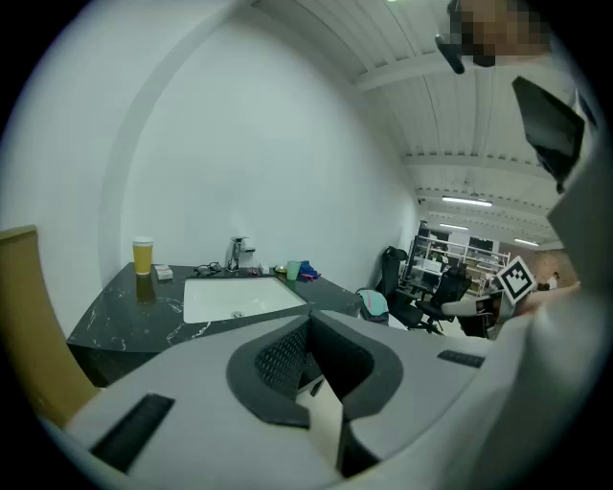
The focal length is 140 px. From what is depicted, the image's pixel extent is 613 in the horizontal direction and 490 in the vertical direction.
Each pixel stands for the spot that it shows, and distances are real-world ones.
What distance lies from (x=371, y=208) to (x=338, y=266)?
820 millimetres

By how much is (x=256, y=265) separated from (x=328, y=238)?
0.628 meters

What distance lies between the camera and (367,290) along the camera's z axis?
130.3cm

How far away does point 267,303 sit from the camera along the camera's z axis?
0.494 metres

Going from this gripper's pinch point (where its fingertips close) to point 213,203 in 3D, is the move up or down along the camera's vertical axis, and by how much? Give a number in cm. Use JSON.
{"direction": "up", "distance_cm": 24.1}

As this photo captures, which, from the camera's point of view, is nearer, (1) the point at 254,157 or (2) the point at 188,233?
(2) the point at 188,233

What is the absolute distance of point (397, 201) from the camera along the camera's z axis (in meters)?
2.268

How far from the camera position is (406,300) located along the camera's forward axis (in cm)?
169.6

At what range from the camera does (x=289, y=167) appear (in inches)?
32.39

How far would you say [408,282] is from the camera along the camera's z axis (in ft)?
6.990

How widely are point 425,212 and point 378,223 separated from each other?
3754 millimetres

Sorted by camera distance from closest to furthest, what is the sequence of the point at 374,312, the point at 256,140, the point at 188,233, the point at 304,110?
1. the point at 188,233
2. the point at 256,140
3. the point at 304,110
4. the point at 374,312

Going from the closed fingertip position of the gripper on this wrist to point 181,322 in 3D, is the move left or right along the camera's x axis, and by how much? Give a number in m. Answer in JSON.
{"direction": "left", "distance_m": 0.319}

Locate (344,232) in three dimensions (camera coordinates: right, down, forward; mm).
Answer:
(338, -107, 1342)

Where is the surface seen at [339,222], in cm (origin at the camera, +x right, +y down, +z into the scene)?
(27.5, -18.5, 126.2)

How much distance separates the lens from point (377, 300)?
120.8cm

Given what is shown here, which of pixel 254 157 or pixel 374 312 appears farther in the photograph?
pixel 374 312

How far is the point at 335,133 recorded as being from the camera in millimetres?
1005

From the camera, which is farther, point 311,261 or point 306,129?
point 311,261

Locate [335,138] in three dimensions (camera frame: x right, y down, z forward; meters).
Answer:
(0.220, -0.854, 1.016)

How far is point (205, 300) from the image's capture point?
395mm

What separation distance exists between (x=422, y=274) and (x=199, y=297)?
476.0cm

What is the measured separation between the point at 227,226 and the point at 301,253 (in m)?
0.532

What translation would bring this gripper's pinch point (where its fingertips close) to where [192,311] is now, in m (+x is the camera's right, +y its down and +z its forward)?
(-0.333, 0.139, 0.212)

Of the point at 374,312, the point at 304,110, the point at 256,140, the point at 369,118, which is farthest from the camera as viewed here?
the point at 369,118

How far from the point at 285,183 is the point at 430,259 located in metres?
4.282

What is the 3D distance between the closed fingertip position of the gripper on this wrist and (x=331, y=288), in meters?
0.684
